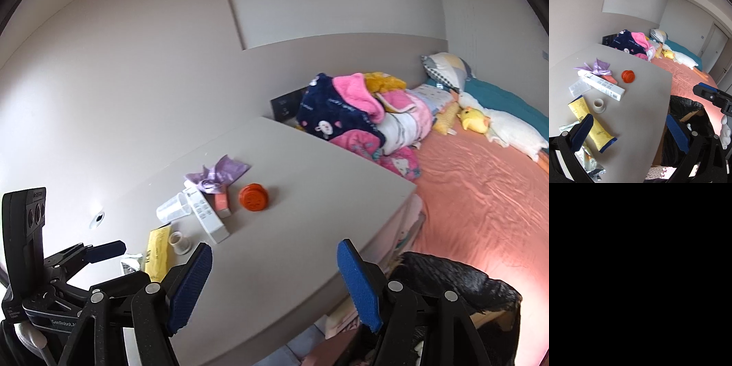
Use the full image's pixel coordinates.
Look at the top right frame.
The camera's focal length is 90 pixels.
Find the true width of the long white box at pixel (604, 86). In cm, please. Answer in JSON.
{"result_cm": 3.6}
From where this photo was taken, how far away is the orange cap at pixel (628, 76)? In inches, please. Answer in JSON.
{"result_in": 10.8}
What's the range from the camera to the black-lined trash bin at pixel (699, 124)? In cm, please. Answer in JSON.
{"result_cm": 44.1}
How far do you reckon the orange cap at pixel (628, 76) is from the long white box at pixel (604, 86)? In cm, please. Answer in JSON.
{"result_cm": 8.3}
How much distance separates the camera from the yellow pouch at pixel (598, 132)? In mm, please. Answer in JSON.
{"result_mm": 157}
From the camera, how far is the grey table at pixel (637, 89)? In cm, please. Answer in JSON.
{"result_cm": 29.4}
